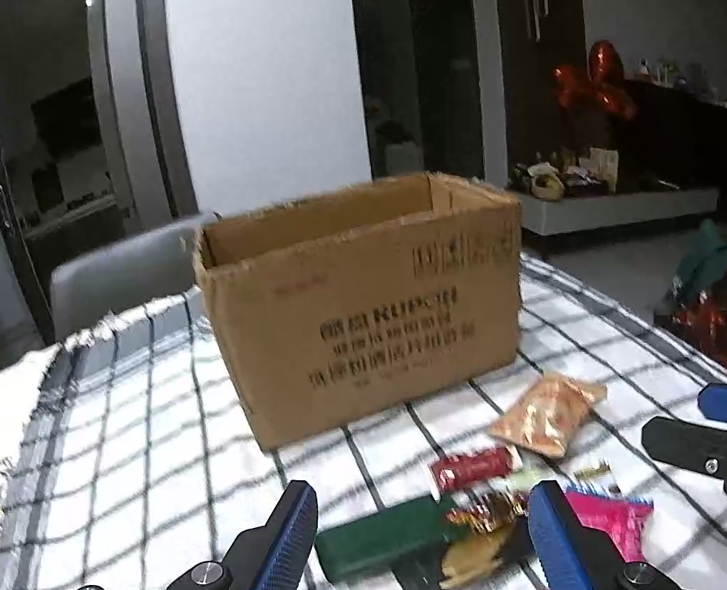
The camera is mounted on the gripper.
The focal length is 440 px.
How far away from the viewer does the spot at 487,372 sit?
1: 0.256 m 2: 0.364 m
2
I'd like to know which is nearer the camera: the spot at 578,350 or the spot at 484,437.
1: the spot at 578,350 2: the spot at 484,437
2
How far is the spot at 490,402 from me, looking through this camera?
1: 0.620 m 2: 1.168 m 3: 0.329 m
3
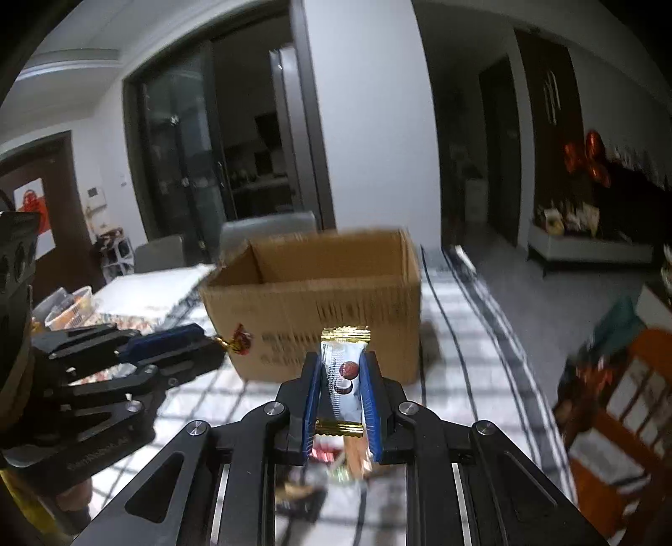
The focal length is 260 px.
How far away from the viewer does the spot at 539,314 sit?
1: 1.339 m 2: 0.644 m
1
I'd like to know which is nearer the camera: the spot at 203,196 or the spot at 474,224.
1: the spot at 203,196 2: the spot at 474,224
1
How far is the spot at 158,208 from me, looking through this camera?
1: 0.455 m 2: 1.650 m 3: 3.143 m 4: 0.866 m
2
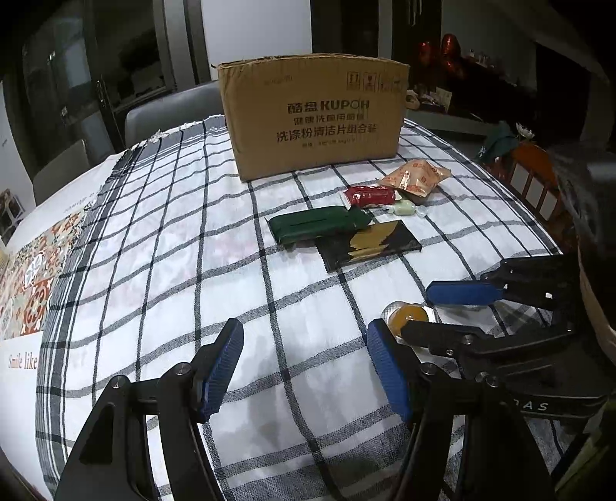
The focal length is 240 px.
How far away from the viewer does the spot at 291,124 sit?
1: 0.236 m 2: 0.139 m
1
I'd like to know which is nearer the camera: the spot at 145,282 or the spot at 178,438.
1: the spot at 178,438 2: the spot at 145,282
1
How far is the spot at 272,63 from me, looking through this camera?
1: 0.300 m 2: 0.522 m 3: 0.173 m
3
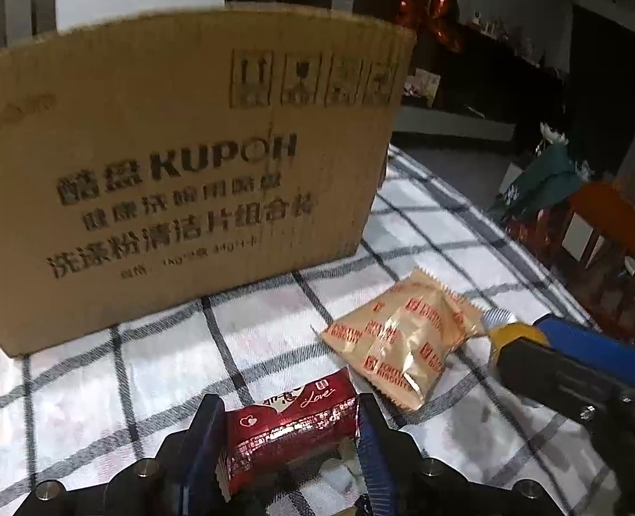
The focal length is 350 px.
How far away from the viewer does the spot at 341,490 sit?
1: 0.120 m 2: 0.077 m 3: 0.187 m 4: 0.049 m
1
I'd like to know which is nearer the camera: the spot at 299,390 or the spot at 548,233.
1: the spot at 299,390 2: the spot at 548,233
1
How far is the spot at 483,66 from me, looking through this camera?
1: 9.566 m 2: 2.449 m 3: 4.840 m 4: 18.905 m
2
